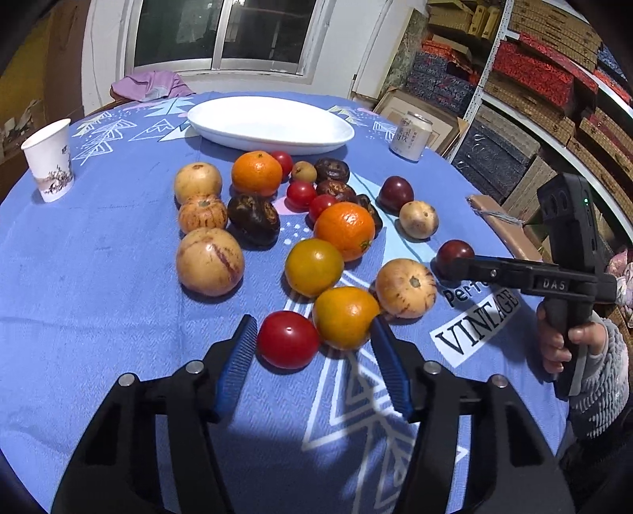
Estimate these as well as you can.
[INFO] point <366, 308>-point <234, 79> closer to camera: point <366, 308>
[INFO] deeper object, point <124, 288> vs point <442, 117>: point <442, 117>
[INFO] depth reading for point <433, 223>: 225 mm
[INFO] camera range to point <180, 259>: 127 mm
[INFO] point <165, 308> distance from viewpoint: 130 mm
